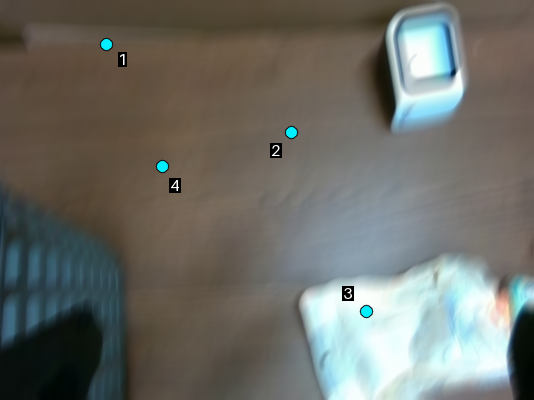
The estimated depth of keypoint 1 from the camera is 22.2 in.
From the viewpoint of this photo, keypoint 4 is 20.0 in away.
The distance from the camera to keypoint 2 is 20.0 in.
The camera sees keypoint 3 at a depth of 16.5 in.
